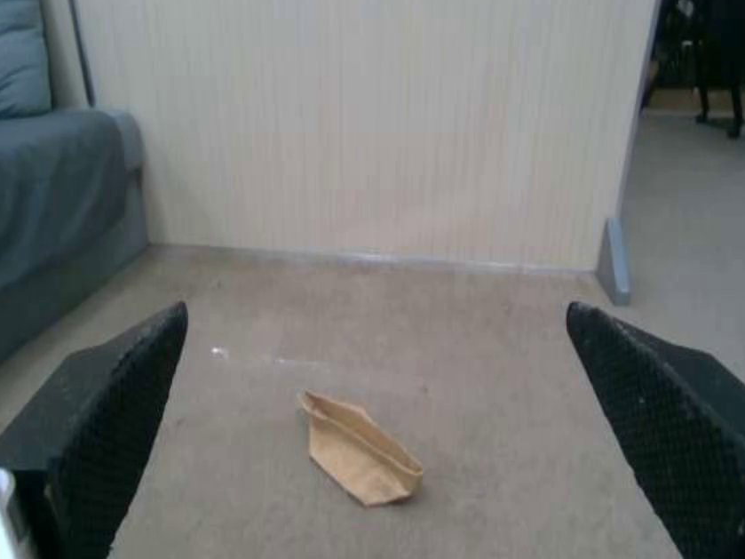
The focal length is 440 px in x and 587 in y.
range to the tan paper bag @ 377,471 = 56.4 centimeters
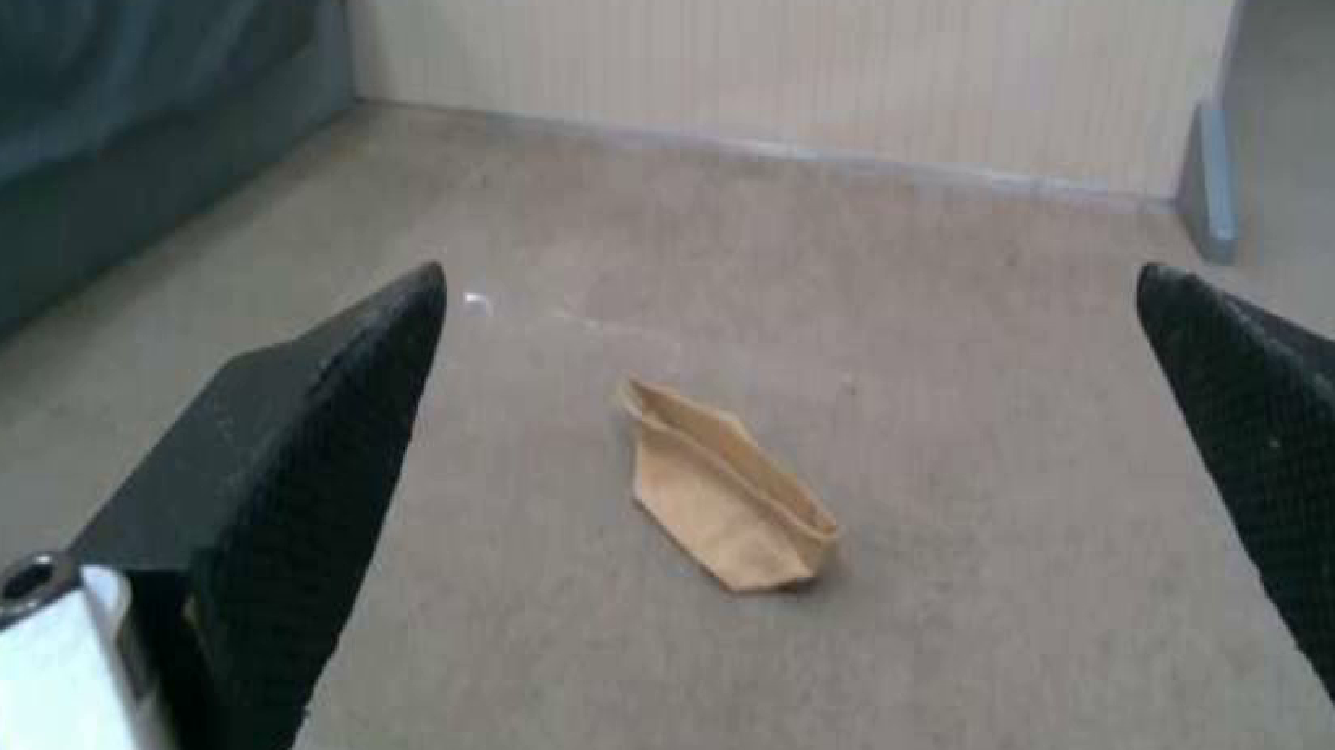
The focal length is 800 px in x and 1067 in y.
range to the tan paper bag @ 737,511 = 57.5 centimeters
